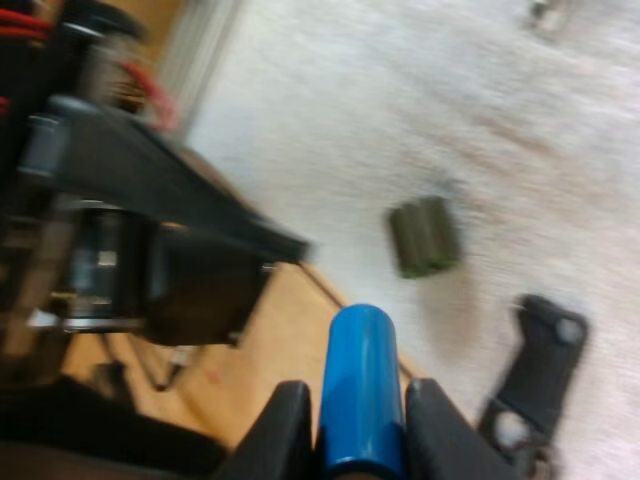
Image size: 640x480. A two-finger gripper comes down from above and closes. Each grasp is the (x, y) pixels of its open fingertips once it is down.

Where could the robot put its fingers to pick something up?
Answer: [[389, 257], [486, 214]]

